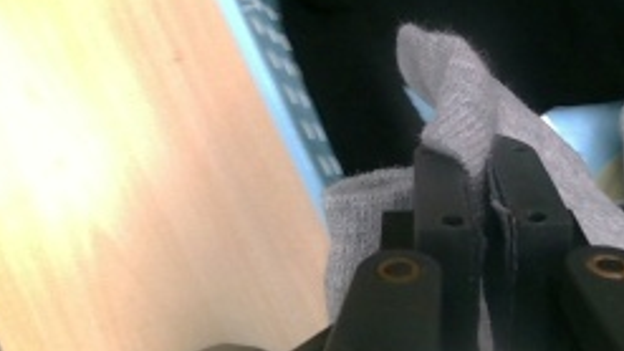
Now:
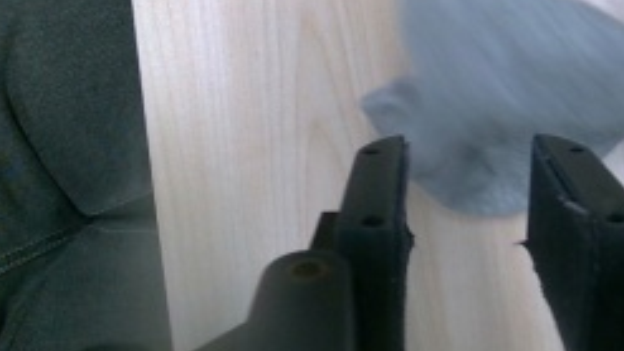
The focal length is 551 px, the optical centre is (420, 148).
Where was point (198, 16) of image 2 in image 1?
out of view
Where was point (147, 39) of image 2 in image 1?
out of view
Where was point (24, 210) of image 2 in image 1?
out of view
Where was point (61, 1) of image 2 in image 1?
out of view
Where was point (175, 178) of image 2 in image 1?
out of view
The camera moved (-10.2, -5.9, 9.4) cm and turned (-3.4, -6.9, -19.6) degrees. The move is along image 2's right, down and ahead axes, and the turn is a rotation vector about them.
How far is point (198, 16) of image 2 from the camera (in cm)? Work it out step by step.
Match in image 1: out of view, so can't triangulate
Estimated depth ~ 21.6 cm
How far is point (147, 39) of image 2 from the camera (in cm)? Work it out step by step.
Match in image 1: out of view, so can't triangulate
Estimated depth ~ 21.9 cm
